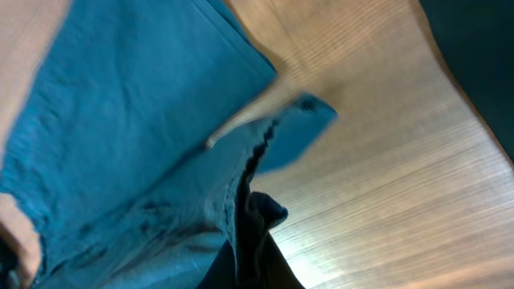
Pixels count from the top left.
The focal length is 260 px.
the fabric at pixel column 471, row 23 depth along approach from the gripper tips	14.8 cm
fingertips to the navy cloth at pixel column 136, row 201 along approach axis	21.6 cm
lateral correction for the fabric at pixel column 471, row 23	right
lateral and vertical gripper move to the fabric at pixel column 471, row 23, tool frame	16.6 cm to the right, 7.3 cm up
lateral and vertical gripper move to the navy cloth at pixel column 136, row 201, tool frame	16.2 cm to the left, 14.7 cm down
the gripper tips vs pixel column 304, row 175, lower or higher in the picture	lower
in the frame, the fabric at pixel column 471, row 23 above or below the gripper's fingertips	above
